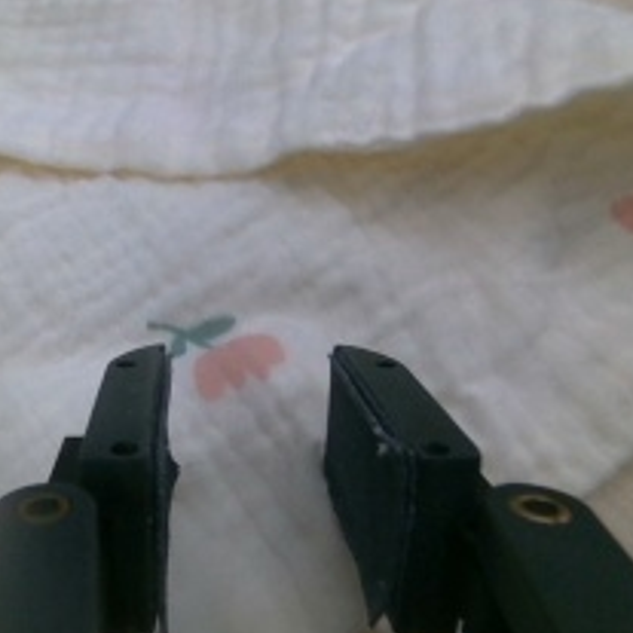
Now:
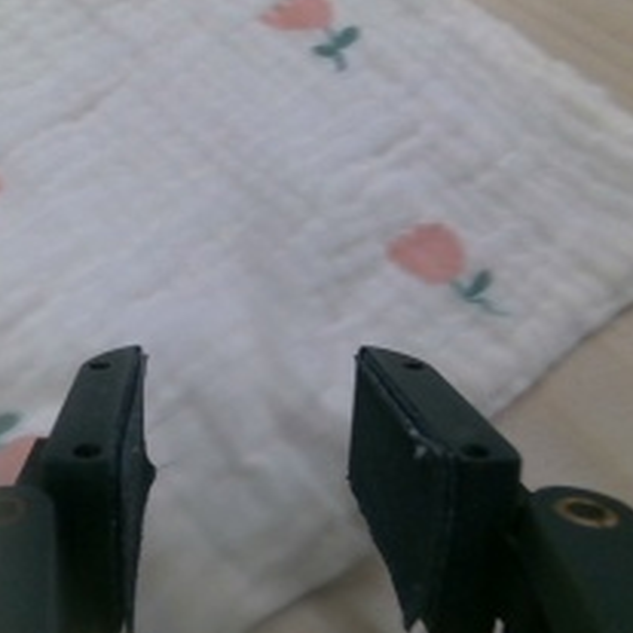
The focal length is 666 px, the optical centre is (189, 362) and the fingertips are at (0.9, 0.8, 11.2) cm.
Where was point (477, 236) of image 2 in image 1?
out of view
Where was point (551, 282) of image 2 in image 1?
out of view
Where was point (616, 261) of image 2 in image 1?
out of view
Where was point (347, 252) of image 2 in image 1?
[570, 205]
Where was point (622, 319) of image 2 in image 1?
out of view
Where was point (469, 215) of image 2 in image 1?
out of view
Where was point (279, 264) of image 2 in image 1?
[498, 211]
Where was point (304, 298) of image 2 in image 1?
[523, 245]
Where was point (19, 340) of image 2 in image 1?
[242, 248]
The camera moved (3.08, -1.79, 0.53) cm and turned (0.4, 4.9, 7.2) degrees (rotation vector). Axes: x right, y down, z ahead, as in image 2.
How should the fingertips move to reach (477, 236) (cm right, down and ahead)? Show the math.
In image 1: out of view, so can't triangulate
Depth by eye ≈ 14.0 cm
Right of the camera = (x - centre x) * depth / focal length = (477 - 189) * 14.0 / 666 = 6.1 cm
Down from the camera = (y - centre y) * depth / focal length = (236 - 362) * 14.0 / 666 = -2.6 cm
From the fingertips = (right, down, depth) - fingertips = (6.1, -2.6, 14.0) - (0.9, 0.8, 11.2) = (5.2, -3.4, 2.8) cm
Would the fingertips close on that exact spot? no
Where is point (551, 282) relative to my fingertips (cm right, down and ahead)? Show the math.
In image 1: out of view, so can't triangulate
Depth by eye ≈ 13.4 cm
Right of the camera = (x - centre x) * depth / focal length = (551 - 189) * 13.4 / 666 = 7.3 cm
Down from the camera = (y - centre y) * depth / focal length = (282 - 362) * 13.4 / 666 = -1.6 cm
From the fingertips = (right, down, depth) - fingertips = (7.3, -1.6, 13.4) - (0.9, 0.8, 11.2) = (6.4, -2.4, 2.2) cm
Would the fingertips close on that exact spot? no
